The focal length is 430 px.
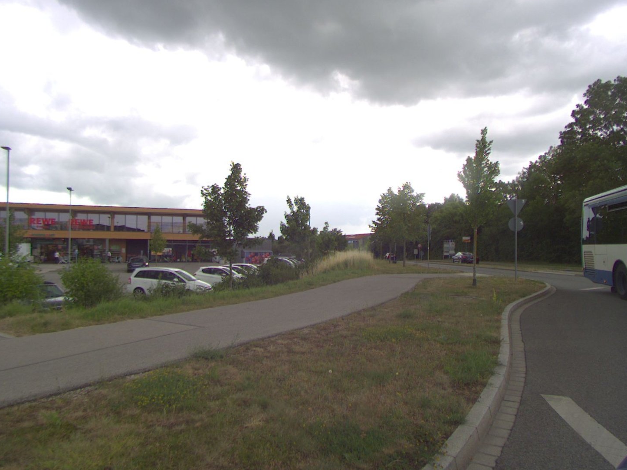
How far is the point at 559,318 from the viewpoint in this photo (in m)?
8.60

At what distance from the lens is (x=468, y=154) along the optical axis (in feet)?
48.8

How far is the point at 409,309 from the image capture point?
28.3 feet

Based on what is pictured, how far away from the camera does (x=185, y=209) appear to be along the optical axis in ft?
221

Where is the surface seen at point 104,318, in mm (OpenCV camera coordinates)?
(-3914, 1499, 7892)

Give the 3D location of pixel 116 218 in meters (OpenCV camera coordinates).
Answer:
(-30.67, -2.42, 66.10)

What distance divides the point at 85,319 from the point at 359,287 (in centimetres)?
864

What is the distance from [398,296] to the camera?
11.6m

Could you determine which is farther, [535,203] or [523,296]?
[535,203]

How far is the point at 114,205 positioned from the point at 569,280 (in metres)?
60.9

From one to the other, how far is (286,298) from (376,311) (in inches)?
126

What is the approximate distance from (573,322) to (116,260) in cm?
6228

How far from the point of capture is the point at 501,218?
52.8m

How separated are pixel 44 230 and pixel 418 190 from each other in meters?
48.7

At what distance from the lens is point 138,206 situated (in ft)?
213

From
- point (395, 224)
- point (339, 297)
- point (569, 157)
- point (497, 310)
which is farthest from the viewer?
point (569, 157)

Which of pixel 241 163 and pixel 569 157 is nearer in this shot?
pixel 241 163

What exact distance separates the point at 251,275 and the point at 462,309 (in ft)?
42.8

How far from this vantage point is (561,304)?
10439 mm

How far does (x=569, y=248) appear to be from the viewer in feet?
141

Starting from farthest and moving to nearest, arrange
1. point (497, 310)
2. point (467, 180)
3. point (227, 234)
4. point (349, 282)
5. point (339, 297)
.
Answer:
point (227, 234) → point (349, 282) → point (467, 180) → point (339, 297) → point (497, 310)

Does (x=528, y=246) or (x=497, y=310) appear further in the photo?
(x=528, y=246)

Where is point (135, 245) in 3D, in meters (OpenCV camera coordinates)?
(-28.14, 1.63, 66.81)
